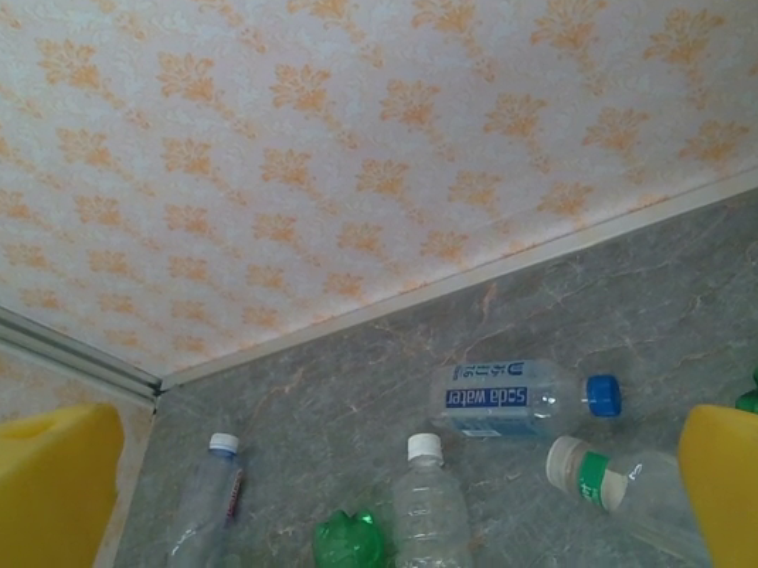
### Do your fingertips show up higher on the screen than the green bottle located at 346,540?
yes

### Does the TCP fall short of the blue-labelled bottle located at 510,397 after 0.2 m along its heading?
yes

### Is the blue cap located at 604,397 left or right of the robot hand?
right

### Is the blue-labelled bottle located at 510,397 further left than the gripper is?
no

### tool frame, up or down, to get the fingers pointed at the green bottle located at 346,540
down

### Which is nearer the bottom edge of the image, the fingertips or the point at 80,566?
the point at 80,566

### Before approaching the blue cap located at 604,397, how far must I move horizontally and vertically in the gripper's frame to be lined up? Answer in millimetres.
159 mm right, 239 mm down

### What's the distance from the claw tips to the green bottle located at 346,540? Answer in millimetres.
around 449 mm

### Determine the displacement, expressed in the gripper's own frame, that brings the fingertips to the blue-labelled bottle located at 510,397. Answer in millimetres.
90 mm right, 258 mm down, 280 mm forward

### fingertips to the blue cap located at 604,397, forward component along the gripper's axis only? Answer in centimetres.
around 26.0 cm

